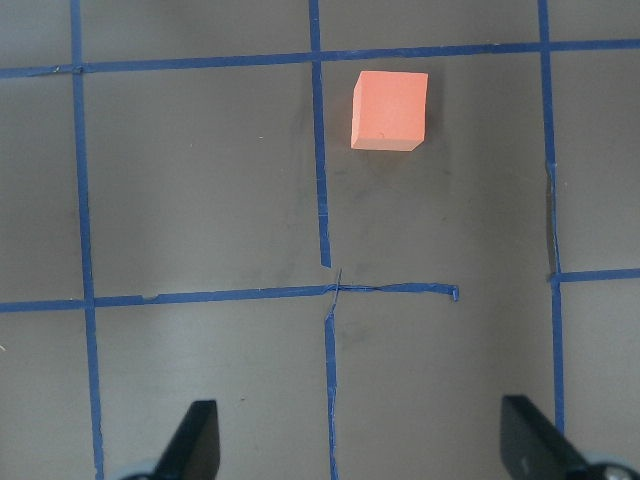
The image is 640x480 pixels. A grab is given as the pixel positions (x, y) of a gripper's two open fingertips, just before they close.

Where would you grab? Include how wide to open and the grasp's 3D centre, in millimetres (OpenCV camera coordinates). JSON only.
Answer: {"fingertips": [[346, 112], [428, 117]], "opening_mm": 79, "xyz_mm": [63, -121, 443]}

